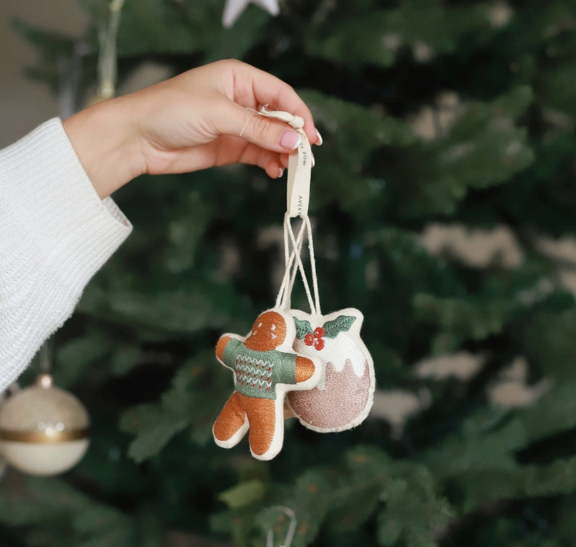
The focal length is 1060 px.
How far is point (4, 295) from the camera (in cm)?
66.6
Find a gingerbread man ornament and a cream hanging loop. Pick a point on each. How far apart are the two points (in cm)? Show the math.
Gingerbread man ornament: at (262, 382), depth ≈ 62.1 cm
Cream hanging loop: at (296, 165), depth ≈ 64.7 cm
Gap in the image plane ≈ 13.2 cm
Depth gap = 64.7 − 62.1 = 2.6 cm
Total distance = √(gap in the image plane² + depth gap²) = √(13.2² + 2.6²) = 13.5 cm
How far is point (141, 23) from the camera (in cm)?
92.3
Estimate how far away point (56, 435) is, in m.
0.908
